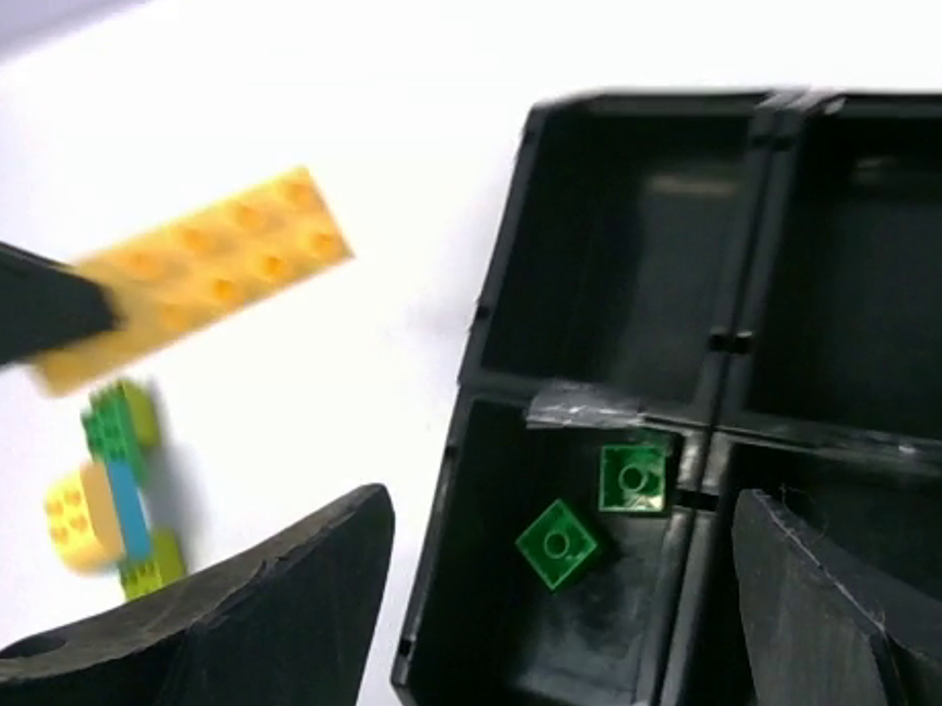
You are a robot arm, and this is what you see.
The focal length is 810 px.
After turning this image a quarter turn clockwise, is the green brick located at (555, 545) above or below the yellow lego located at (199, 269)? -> Below
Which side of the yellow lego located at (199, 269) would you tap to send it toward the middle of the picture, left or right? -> Left
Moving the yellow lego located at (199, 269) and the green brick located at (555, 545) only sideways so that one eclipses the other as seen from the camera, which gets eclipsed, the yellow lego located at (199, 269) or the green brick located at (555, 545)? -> The green brick
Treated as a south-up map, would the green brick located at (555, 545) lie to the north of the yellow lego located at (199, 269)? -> Yes
